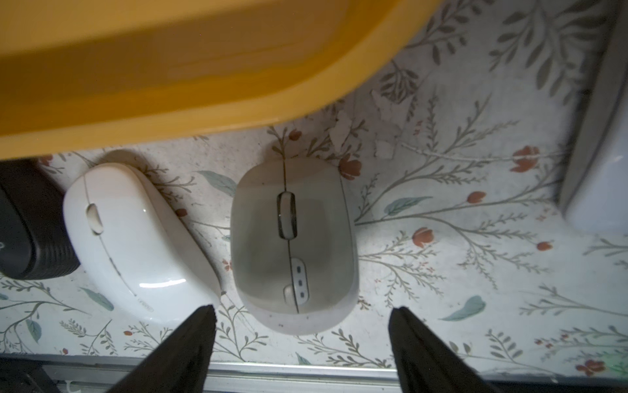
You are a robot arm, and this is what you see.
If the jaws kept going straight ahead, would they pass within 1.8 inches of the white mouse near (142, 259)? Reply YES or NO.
NO

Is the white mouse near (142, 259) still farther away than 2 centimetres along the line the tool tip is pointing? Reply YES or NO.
YES

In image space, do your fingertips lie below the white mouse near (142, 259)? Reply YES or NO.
YES

